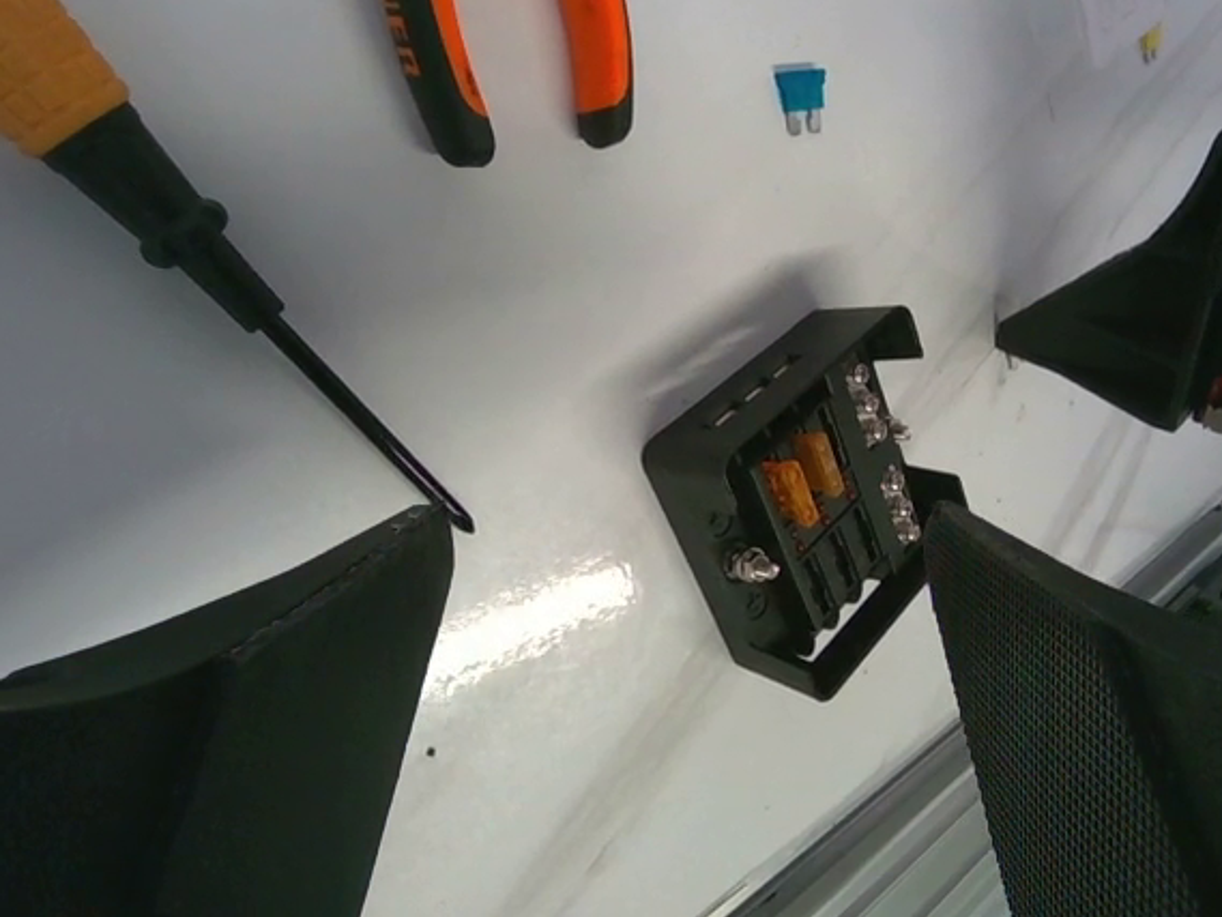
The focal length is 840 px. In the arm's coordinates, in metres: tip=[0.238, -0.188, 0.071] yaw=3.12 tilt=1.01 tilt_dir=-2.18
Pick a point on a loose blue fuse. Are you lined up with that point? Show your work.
Loose blue fuse: pixel (799, 97)
Where the gripper would land if lowered vertically: (479, 469)
Gap right in the image ≈ 0.109 m
Gap up in the image ≈ 0.103 m
Image right, in the arm's axes = (cos(yaw), sin(yaw)) = (cos(3.12), sin(3.12)) = (-1.000, 0.022)
Image up, in the arm's axes = (-sin(yaw), cos(yaw)) = (-0.022, -1.000)
Move = gap right × image right + gap up × image up = 0.109 × (-1.000, 0.022) + 0.103 × (-0.022, -1.000) = (-0.111, -0.101) m
Target = tip + move = (0.238, -0.188) + (-0.111, -0.101) = (0.127, -0.289) m
Distance to move = √((-0.111)² + (-0.101)²) = 0.150 m
Lined up (within 0.02 m)? 0.150 ≥ 0.02, so no
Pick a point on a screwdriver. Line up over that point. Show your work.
Screwdriver: pixel (237, 301)
Where the gripper would land if lowered vertically: (479, 469)
Gap right in the image ≈ -0.052 m
Gap up in the image ≈ 0.038 m
Image right, in the arm's axes = (cos(yaw), sin(yaw)) = (cos(3.12), sin(3.12)) = (-1.000, 0.022)
Image up, in the arm's axes = (-sin(yaw), cos(yaw)) = (-0.022, -1.000)
Move = gap right × image right + gap up × image up = -0.052 × (-1.000, 0.022) + 0.038 × (-0.022, -1.000) = (0.051, -0.039) m
Target = tip + move = (0.238, -0.188) + (0.051, -0.039) = (0.289, -0.227) m
Distance to move = √(0.051² + (-0.039)²) = 0.064 m
Lined up to begin with (within 0.02 m)? 0.064 ≥ 0.02, so no
